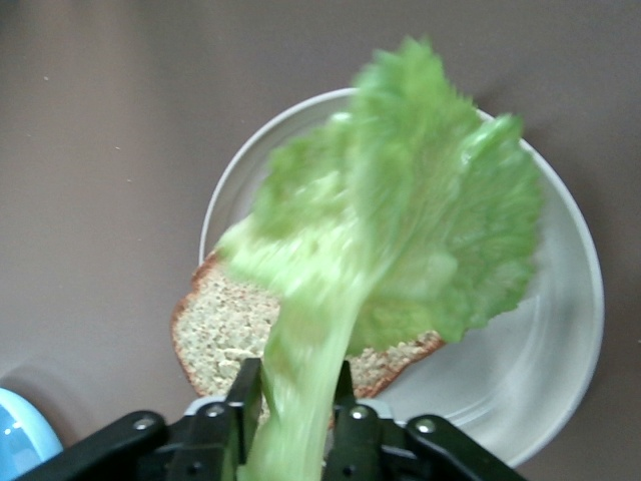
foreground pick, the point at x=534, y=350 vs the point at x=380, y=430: The point at x=380, y=430
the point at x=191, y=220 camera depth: 0.261 m
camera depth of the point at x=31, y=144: 0.324 m
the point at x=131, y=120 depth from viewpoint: 0.271 m
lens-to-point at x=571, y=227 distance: 0.150 m
